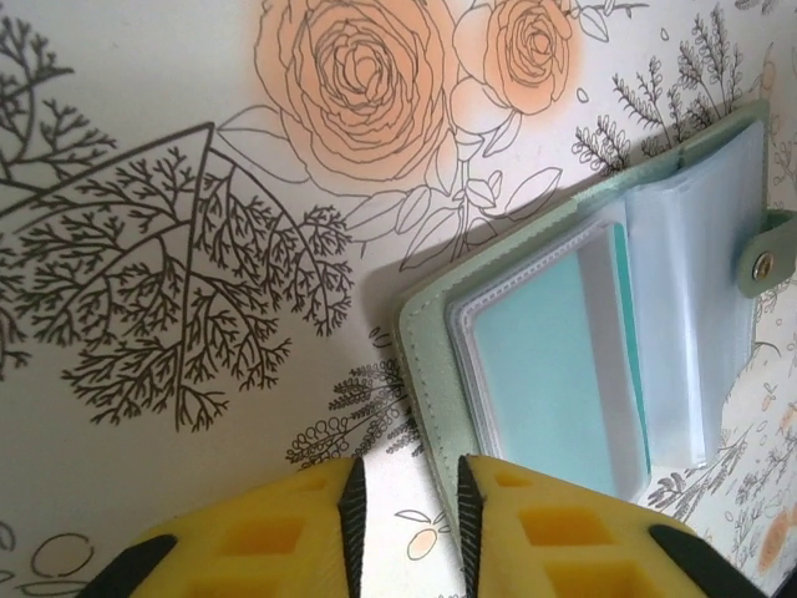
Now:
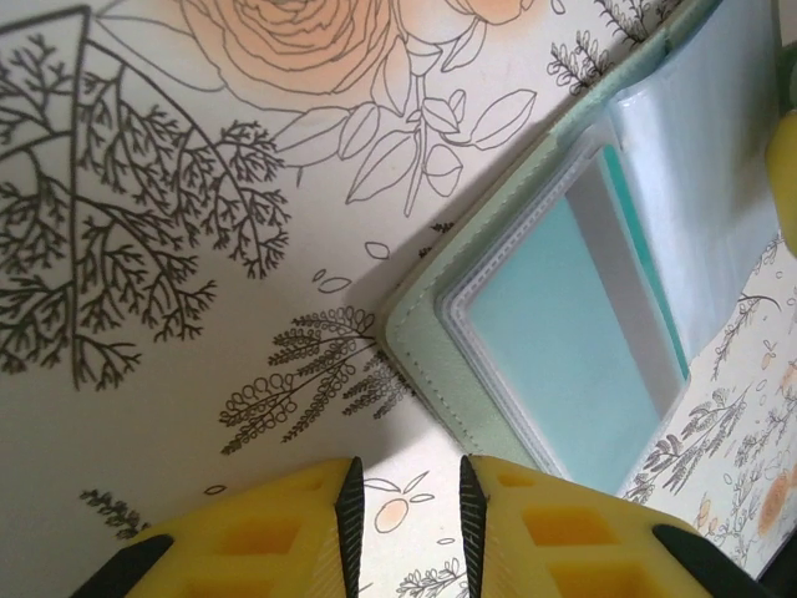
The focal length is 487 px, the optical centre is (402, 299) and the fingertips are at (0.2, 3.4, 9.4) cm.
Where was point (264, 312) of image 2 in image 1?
[327, 364]
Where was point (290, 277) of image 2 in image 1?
[351, 334]
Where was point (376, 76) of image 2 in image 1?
[429, 163]
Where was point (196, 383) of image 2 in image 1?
[269, 425]
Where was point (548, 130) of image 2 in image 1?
[571, 196]
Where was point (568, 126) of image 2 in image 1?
[588, 198]
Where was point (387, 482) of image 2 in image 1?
[420, 514]
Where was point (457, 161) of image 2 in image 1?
[492, 231]
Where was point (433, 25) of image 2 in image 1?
[478, 118]
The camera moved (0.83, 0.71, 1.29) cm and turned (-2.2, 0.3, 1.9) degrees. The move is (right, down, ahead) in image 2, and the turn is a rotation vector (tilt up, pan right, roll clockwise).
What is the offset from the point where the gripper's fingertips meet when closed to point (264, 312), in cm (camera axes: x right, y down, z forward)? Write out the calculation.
In image 1: (327, 364)
Lens distortion: small
Without the rotation = (327, 364) rotated by (2.2, -0.3, -1.9) degrees = (327, 348)
Parallax in x = 327 − 264 = 63 px
Pixels from centre = 327 − 402 = -75 px
Depth = (focal length × move right − pixels from centre × move ahead) / parallax = (487 × 0.83 − (-75) × 1.29) / 63 = (404.21 − (-96.75)) / 63 = 500.96 / 63 = 8.0 cm
Right of the camera = (x − centre x) × depth / focal length = (264 − 402) × 8.0 / 487 = -2.3 cm
Down from the camera = (y − centre y) × depth / focal length = (312 − 299) × 8.0 / 487 = 0.2 cm
Offset = (right, down, depth) − fingertips = (-2.3, 0.2, 8.0) − (0.2, 3.4, 9.4) = (-2.5, -3.2, -1.4) cm
Is that point where the fingertips would close? no
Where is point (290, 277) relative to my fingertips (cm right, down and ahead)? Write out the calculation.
In image 1: (351, 334)
Lens distortion: small
Without the rotation = (351, 334) rotated by (2.2, -0.3, -1.9) degrees = (349, 317)
Parallax in x = 349 − 290 = 59 px
Pixels from centre = 349 − 402 = -53 px
Depth = (focal length × move right − pixels from centre × move ahead) / parallax = (487 × 0.83 − (-53) × 1.29) / 59 = (404.21 − (-68.37)) / 59 = 472.58 / 59 = 8.0 cm
Right of the camera = (x − centre x) × depth / focal length = (290 − 402) × 8.0 / 487 = -1.8 cm
Down from the camera = (y − centre y) × depth / focal length = (277 − 299) × 8.0 / 487 = -0.4 cm
Offset = (right, down, depth) − fingertips = (-1.8, -0.4, 8.0) − (0.2, 3.4, 9.4) = (-2.0, -3.8, -1.4) cm
Is that point where the fingertips would close? no
